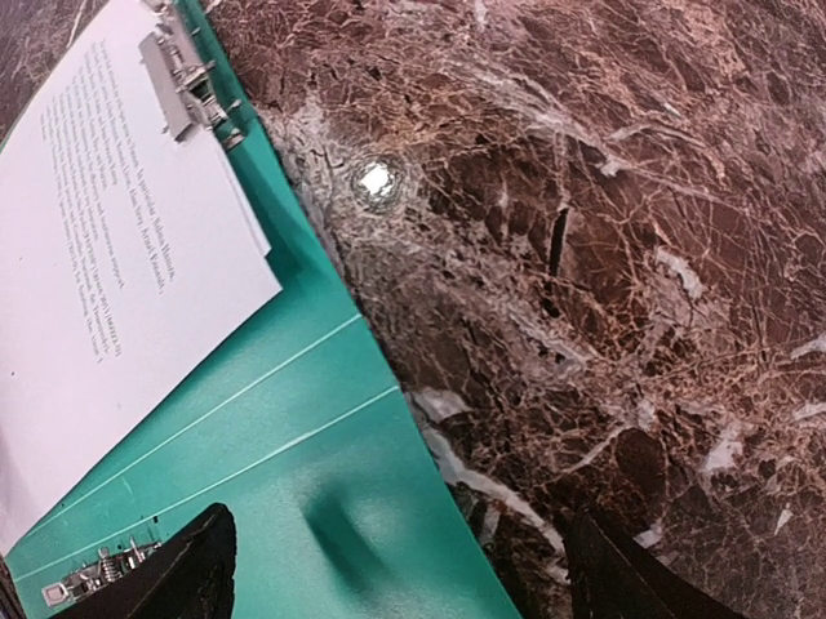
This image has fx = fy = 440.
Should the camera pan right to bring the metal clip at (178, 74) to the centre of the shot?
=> no
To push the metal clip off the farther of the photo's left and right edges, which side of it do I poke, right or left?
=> left
